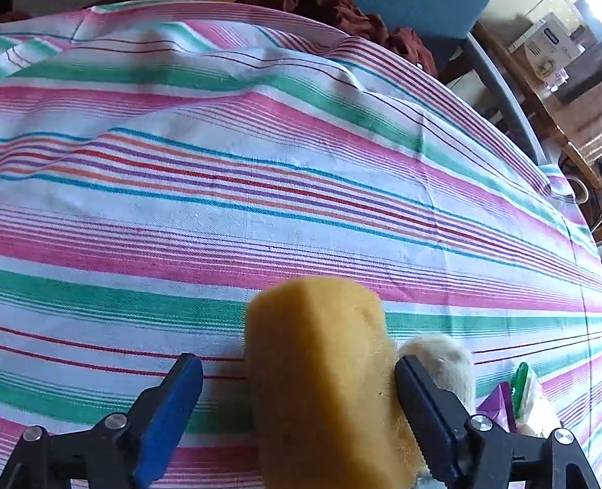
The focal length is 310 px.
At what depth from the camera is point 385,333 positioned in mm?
114

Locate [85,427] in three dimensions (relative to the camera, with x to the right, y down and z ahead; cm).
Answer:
(-8.6, 7.0, 8.6)

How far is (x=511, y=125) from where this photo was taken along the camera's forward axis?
478 millimetres

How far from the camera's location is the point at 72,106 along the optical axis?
0.132 meters

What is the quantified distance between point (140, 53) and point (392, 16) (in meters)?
0.644

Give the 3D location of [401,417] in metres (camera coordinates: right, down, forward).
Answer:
(0.036, 0.060, 0.094)

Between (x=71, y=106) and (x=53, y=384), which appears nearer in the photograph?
(x=53, y=384)

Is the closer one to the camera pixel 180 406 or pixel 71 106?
pixel 180 406

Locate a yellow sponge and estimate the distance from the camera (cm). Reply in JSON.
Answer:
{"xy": [325, 390], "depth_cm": 8.9}

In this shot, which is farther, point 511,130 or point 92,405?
point 511,130

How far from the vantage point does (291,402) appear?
0.311ft

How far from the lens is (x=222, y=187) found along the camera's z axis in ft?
0.496

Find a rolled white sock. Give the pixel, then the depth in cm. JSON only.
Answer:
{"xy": [445, 367], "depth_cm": 10.9}

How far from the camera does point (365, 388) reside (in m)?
0.094

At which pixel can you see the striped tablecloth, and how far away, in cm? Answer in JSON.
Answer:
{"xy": [197, 202], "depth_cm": 14.3}

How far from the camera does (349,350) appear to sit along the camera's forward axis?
9.9 cm

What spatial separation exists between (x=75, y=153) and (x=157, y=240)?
67mm

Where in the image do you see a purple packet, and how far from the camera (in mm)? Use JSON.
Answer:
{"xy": [498, 406], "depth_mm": 139}

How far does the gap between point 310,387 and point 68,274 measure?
109 millimetres

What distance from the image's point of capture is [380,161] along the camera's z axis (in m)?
0.205

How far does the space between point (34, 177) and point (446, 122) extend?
309 millimetres
